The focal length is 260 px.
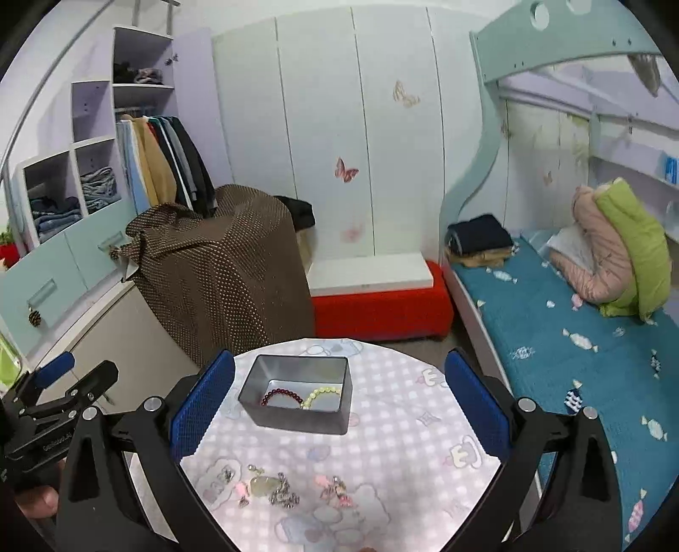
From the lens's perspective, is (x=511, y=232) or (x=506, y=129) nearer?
(x=506, y=129)

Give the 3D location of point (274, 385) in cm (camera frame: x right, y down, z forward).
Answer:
(-10.8, 18.2, 40.3)

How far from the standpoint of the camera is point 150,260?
74.7cm

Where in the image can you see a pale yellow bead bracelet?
(319, 392)

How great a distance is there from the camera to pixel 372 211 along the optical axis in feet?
4.485

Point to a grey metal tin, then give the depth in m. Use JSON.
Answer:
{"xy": [297, 418], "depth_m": 0.304}

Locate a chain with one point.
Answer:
[284, 494]

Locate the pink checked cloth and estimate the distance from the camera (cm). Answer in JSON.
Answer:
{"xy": [408, 442], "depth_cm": 29.0}

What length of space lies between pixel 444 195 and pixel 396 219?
0.984 feet

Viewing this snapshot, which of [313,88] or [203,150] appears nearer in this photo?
[313,88]

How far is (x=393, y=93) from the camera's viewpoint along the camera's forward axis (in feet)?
3.419

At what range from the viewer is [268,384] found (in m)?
0.403

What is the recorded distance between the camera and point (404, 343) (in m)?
1.369

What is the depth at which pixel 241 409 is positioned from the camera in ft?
1.208

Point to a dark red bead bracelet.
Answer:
(281, 392)

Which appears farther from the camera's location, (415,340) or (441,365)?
(415,340)

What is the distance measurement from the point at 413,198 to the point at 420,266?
1.180ft

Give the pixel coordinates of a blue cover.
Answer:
[573, 340]

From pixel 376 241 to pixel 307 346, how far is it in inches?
41.53

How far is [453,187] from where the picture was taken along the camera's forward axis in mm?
1238

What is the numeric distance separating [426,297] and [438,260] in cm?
38.1

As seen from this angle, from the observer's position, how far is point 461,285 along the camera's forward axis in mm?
1091

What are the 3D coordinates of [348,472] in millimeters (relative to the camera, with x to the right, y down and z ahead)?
(12, 248, 265)
